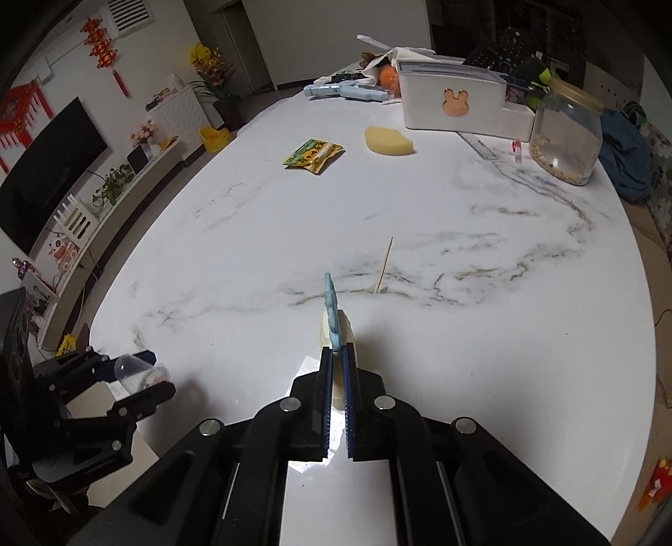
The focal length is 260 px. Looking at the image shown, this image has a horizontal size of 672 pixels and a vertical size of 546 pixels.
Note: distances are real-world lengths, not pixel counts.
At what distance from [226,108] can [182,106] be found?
0.533m

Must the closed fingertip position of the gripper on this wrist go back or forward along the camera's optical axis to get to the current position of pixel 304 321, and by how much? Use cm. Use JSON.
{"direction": "forward", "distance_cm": 9.3}

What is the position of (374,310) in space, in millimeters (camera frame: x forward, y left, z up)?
(214, -30, -16)

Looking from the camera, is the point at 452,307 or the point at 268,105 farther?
the point at 268,105

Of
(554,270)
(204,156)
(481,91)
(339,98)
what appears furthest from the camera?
(204,156)

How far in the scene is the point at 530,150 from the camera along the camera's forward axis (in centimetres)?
28.5

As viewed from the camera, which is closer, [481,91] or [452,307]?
[452,307]

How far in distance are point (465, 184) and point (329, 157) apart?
18.8cm

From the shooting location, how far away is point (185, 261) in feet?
0.985

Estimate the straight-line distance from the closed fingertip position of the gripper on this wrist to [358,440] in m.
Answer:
0.061

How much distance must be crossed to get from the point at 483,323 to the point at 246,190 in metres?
0.353

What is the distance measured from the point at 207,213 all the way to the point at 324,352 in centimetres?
33.4

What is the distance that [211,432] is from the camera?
0.209ft

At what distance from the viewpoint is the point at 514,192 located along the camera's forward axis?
25.1 centimetres

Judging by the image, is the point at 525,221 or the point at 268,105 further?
the point at 268,105

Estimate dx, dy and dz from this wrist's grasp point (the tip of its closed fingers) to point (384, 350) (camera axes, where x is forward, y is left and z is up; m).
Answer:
(0.067, -0.035, -0.010)

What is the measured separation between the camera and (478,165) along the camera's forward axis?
0.936 ft

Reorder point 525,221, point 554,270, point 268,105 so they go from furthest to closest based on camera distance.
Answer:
1. point 268,105
2. point 525,221
3. point 554,270

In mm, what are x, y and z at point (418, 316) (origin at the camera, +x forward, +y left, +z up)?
(204, -65, -21)

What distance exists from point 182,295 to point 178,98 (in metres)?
2.805

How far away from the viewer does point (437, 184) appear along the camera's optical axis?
0.278 m

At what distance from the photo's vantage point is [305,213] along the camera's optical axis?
11.47 inches

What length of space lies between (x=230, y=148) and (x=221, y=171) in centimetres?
9.9

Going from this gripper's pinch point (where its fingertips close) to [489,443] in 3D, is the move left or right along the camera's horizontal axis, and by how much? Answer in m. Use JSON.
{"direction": "right", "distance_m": 0.044}

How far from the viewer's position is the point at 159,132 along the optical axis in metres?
1.691

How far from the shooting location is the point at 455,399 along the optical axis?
165mm

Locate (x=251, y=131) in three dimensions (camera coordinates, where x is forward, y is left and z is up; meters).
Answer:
(0.487, 0.200, 0.369)
